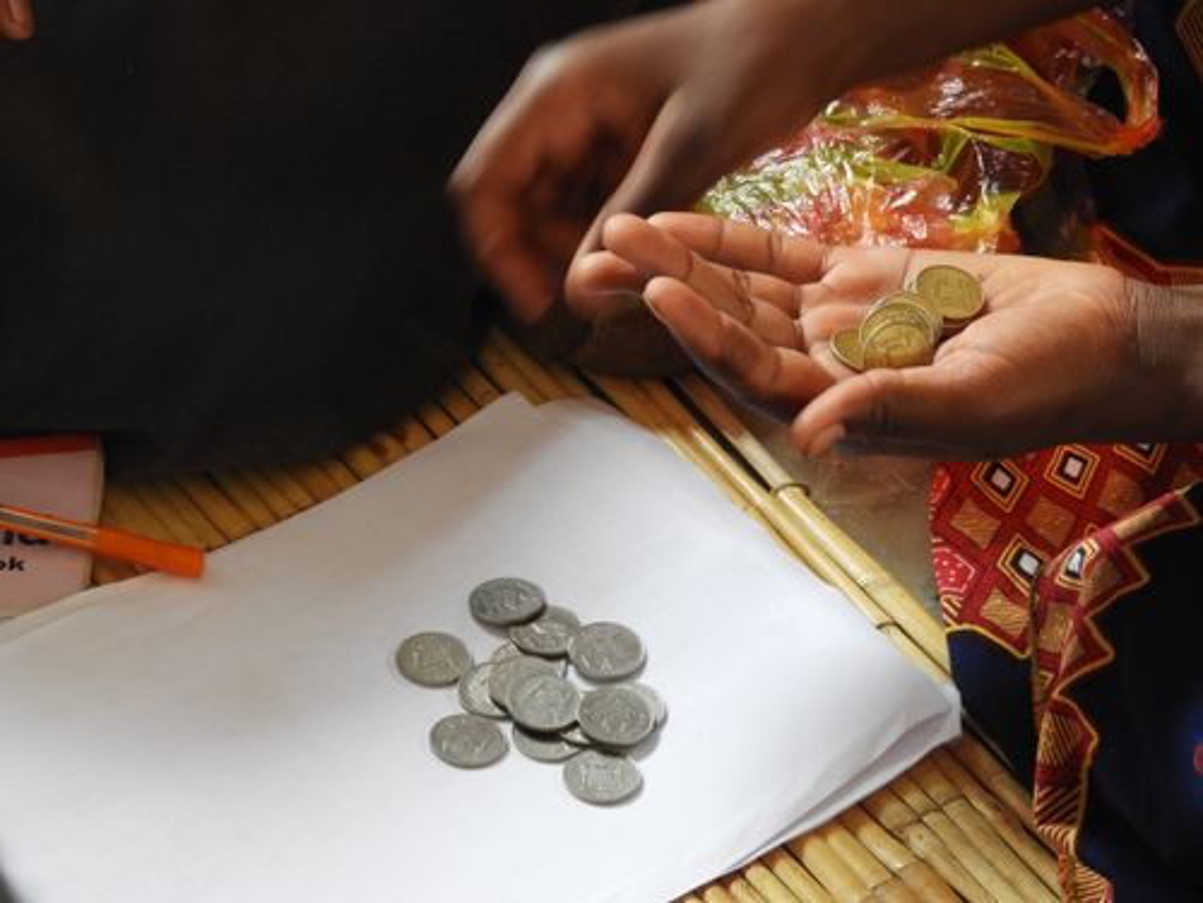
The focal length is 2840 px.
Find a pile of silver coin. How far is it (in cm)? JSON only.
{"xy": [542, 692], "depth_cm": 86.9}
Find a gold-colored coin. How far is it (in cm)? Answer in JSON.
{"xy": [951, 292], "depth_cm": 82.4}
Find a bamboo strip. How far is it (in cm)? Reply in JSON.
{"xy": [751, 494], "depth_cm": 95.4}
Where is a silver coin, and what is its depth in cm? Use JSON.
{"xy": [602, 778], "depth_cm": 85.2}
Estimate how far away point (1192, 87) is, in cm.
96.5
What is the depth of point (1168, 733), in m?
0.81
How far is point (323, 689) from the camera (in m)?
0.88
